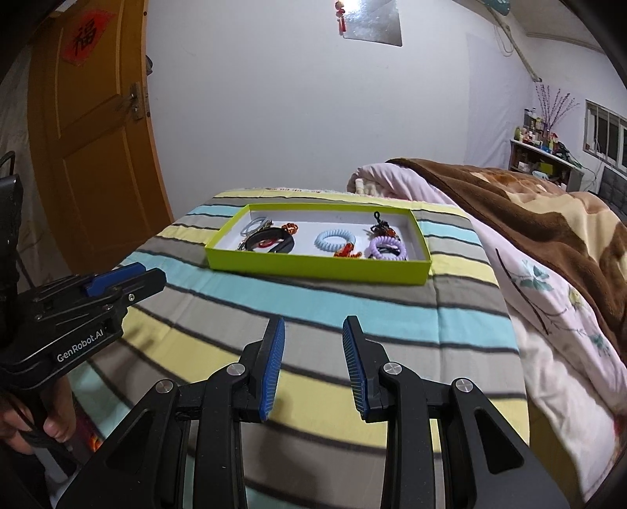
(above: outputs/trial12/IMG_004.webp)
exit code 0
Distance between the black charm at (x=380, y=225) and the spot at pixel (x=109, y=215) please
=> 1341 mm.
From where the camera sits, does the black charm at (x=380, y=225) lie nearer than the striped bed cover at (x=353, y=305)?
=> Nope.
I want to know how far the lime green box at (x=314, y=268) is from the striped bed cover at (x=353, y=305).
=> 62 mm.
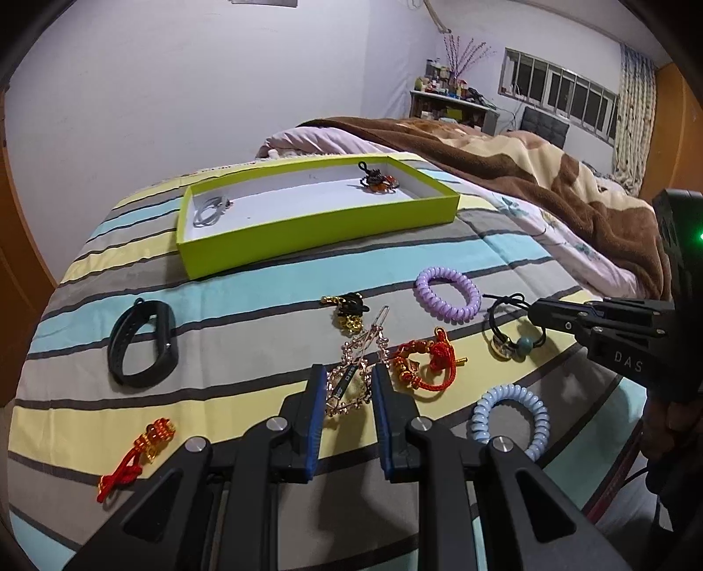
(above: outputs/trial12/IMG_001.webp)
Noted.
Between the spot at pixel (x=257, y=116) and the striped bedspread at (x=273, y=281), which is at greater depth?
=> The spot at pixel (x=257, y=116).
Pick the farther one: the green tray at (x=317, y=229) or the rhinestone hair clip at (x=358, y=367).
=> The green tray.
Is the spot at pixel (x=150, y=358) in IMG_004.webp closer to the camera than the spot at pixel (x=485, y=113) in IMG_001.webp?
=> Yep.
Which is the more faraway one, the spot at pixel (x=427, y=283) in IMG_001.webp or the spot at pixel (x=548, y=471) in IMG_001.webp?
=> The spot at pixel (x=427, y=283) in IMG_001.webp.
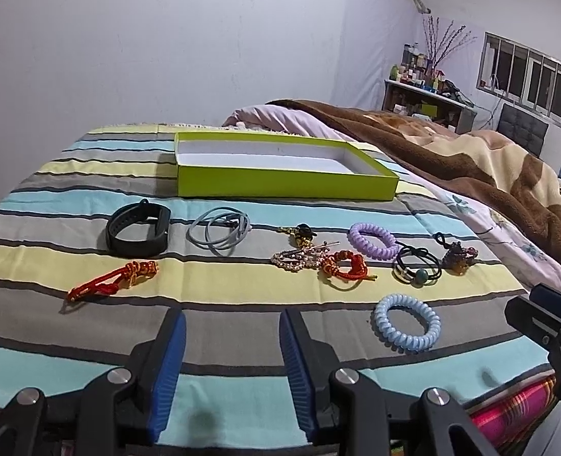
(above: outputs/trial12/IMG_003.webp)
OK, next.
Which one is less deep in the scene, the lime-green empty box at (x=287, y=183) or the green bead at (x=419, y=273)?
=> The green bead.
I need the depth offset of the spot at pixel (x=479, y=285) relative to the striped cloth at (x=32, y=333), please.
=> 135 mm.
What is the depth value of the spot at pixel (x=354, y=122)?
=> 846 mm.
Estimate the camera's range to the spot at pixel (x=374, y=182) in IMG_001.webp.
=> 316 mm.
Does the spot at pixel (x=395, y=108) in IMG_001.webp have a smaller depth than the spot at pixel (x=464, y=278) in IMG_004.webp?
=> Nope.
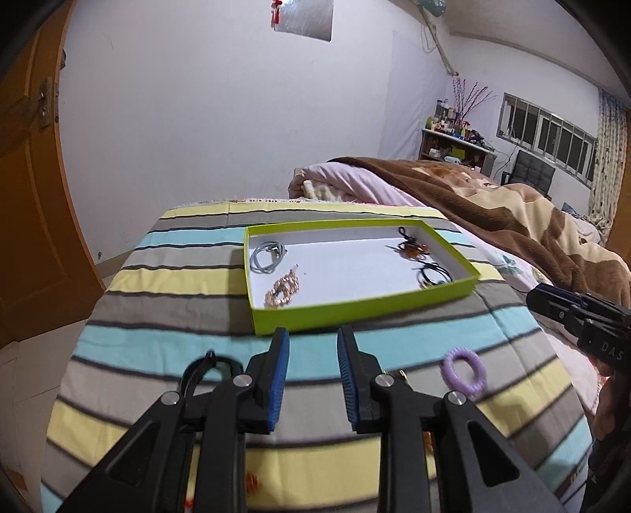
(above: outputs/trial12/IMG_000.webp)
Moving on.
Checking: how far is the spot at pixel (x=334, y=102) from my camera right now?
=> 1287 mm.
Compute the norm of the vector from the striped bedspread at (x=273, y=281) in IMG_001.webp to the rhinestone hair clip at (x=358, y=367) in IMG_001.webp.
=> 102 mm.
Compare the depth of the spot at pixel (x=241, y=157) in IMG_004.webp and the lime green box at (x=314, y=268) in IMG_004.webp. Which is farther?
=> The spot at pixel (x=241, y=157) in IMG_004.webp.
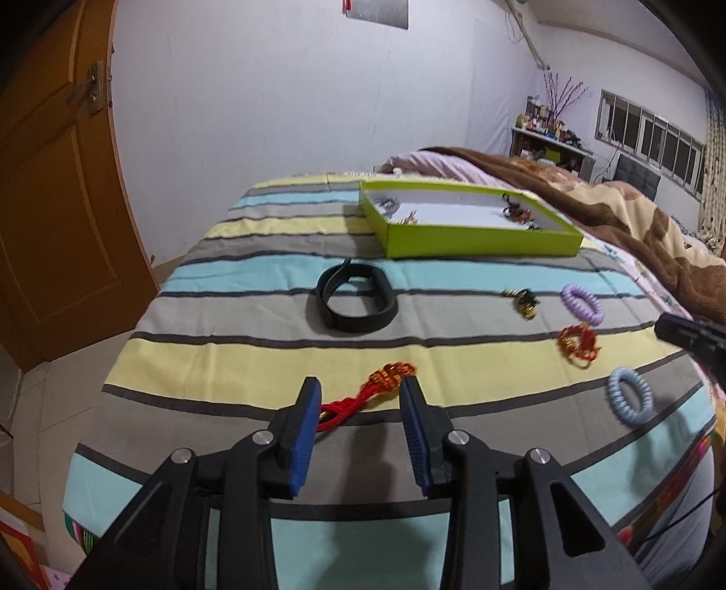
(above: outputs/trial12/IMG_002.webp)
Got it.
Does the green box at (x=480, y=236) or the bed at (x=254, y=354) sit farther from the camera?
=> The green box.
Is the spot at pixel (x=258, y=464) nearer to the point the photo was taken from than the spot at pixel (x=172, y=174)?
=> Yep.
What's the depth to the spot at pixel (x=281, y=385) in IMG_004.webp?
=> 178 mm.
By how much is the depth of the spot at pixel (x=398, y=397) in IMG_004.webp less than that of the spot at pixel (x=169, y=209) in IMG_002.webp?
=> 913 mm.
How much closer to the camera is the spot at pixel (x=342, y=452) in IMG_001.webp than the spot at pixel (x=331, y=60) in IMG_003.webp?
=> 1742 mm.
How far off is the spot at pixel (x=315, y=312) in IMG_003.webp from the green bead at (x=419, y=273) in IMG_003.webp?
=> 113 mm.
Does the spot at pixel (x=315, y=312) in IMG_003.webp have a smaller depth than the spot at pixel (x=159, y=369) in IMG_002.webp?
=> Nope.
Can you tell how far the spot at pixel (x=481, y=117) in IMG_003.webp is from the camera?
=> 2166 mm.
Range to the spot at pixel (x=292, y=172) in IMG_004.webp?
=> 1360 mm.
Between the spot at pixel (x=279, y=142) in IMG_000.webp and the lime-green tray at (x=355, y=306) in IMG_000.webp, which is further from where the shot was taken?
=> The spot at pixel (x=279, y=142) in IMG_000.webp.
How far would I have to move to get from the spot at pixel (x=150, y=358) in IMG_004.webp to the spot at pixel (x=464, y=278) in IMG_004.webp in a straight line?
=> 370 mm.
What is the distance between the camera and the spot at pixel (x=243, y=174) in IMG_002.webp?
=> 1083 mm.
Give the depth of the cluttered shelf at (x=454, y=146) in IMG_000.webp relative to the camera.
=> 1944 mm.
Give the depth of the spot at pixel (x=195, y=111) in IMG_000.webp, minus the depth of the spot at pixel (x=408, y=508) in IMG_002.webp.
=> 781 mm.
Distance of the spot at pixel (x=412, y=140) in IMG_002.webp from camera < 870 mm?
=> Nope.
